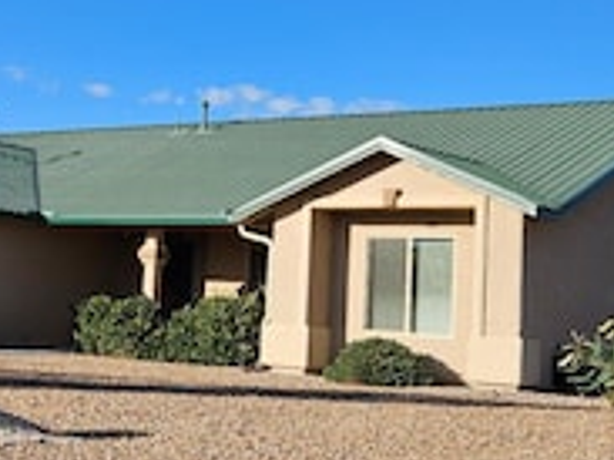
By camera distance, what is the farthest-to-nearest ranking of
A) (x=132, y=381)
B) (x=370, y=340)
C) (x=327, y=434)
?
(x=370, y=340)
(x=132, y=381)
(x=327, y=434)

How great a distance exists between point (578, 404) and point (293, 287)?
484 cm

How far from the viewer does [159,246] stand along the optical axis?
79.8ft

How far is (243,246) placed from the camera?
25.0 metres

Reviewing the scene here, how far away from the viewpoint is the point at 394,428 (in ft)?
43.5

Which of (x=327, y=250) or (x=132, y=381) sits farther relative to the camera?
(x=327, y=250)

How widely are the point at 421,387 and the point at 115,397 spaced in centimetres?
629

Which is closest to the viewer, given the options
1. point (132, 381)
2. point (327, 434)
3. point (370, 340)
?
point (327, 434)

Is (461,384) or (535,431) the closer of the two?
(535,431)

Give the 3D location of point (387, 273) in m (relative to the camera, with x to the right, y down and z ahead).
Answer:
(1.17, 0.66, 21.33)

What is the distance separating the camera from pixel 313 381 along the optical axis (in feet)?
64.7

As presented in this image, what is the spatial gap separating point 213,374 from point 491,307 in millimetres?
3973

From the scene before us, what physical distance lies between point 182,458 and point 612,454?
161 inches

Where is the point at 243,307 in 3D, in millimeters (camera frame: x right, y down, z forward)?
(-1028, 1240, 22385)

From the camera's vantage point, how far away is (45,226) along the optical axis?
1021 inches

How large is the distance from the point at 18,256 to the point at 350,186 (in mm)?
7462

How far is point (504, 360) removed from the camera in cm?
1984

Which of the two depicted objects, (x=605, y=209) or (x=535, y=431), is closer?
(x=535, y=431)

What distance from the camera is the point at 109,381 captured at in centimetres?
1667

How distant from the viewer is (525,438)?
1326 cm

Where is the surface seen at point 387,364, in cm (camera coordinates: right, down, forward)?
(109, 188, 1974)

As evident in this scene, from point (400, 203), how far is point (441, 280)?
1.31 metres

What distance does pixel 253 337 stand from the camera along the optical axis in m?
22.2
